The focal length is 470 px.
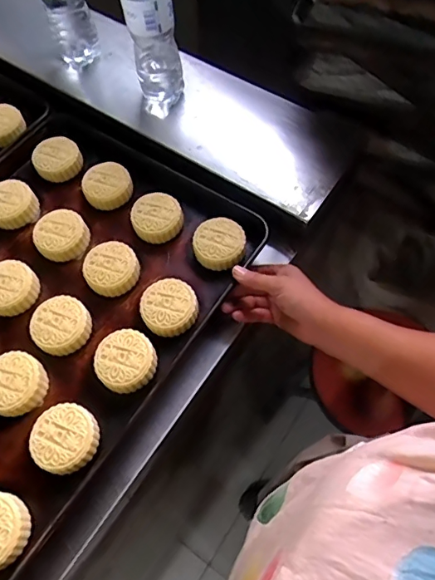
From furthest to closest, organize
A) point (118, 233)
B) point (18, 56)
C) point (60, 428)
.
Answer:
point (18, 56)
point (118, 233)
point (60, 428)

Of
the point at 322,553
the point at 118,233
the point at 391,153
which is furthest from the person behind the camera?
the point at 391,153

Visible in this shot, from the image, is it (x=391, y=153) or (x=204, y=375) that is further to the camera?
(x=391, y=153)

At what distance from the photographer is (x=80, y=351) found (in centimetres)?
57.6

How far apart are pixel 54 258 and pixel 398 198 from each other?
595 millimetres

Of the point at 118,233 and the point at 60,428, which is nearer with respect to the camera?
the point at 60,428

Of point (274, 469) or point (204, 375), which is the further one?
point (274, 469)

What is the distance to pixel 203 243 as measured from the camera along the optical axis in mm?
592

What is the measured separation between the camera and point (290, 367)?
1.034 m

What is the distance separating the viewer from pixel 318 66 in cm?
76.2

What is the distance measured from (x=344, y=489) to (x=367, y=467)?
0.063 ft

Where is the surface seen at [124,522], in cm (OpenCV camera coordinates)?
(-23.3, 58.7, 125.1)

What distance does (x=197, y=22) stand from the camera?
132.1 centimetres

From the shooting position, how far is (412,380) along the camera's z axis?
1.502ft

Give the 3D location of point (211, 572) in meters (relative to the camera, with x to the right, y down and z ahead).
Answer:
(-0.014, 0.715, 1.251)

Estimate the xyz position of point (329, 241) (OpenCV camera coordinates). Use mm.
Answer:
(250, -109, 1043)

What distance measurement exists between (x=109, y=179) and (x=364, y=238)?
586 mm

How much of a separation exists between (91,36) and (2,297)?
418 millimetres

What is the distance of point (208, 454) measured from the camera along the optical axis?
4.356ft

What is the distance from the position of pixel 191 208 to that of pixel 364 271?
22.25 inches

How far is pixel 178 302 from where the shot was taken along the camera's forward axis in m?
0.558

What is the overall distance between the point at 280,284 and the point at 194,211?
7.50 inches

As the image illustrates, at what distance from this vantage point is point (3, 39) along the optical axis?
3.860ft
